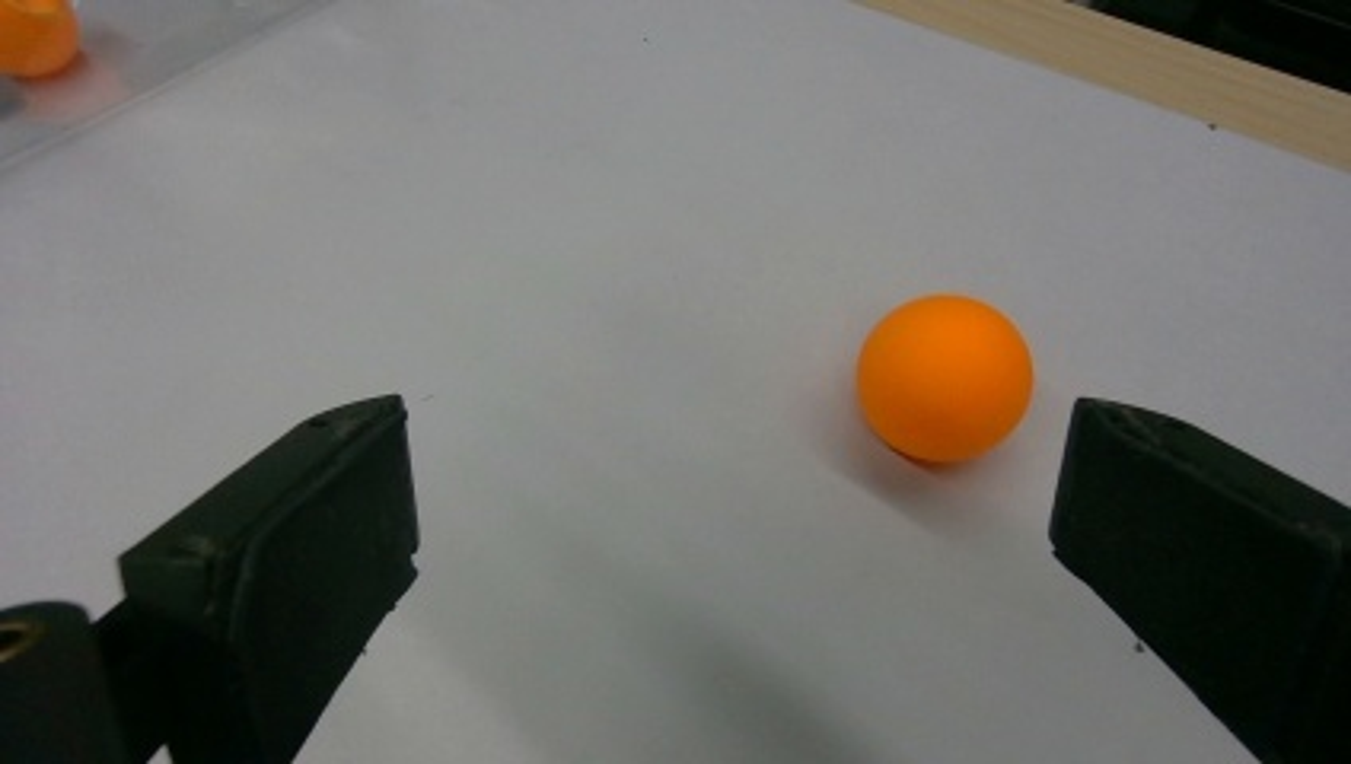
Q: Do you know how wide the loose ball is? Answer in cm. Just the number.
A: 3.9
